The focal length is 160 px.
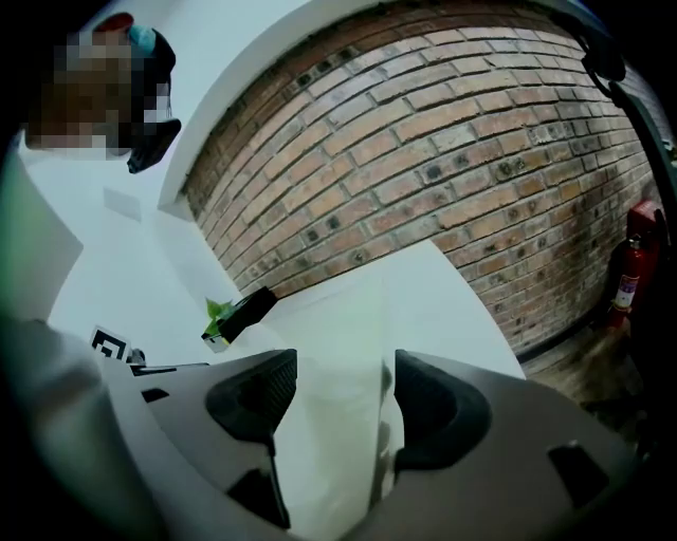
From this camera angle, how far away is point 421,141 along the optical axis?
29.7 cm

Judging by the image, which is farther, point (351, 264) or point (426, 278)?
point (351, 264)

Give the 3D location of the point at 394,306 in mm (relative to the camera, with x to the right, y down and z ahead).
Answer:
(85, 56, 240)

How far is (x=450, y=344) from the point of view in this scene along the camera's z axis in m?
0.140

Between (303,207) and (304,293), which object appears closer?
(303,207)

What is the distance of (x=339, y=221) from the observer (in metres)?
0.443

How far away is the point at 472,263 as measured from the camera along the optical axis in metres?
0.382

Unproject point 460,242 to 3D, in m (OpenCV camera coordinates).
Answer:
(0.329, -0.079, 0.371)

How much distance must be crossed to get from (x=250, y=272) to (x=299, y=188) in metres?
0.419

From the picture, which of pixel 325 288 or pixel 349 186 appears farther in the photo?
pixel 325 288

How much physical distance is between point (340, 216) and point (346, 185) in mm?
86

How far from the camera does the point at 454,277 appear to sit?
0.726 ft

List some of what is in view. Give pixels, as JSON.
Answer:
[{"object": "red fire extinguisher", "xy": [635, 264]}, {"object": "panel", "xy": [340, 339]}]

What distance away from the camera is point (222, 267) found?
0.683m

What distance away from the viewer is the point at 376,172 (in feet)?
1.188

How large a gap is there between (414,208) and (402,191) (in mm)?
53

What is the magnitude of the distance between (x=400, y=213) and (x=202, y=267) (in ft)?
2.749

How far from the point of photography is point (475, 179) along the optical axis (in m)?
0.295
